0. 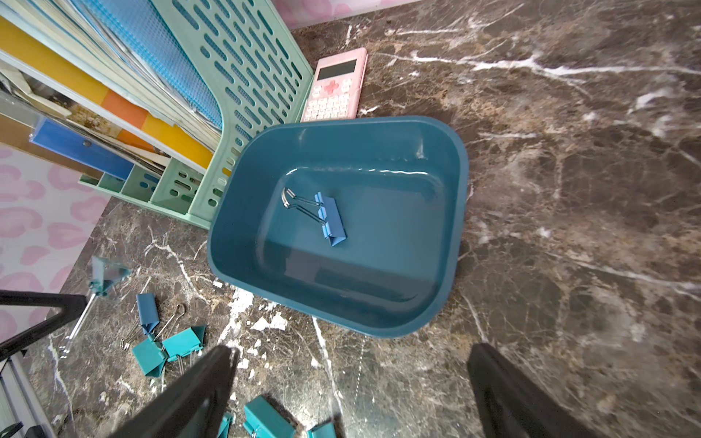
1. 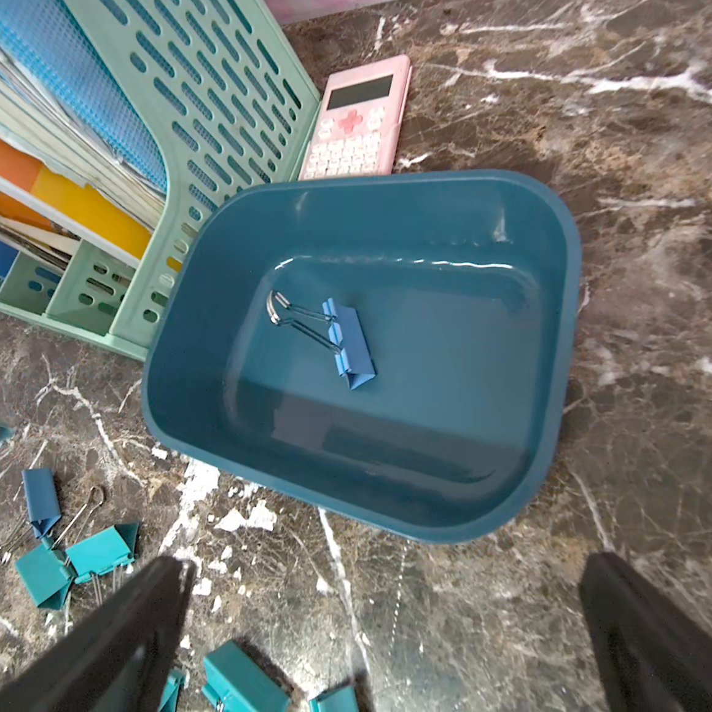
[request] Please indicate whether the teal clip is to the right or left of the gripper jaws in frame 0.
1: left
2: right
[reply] 1
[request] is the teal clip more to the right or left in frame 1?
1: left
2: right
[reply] 1
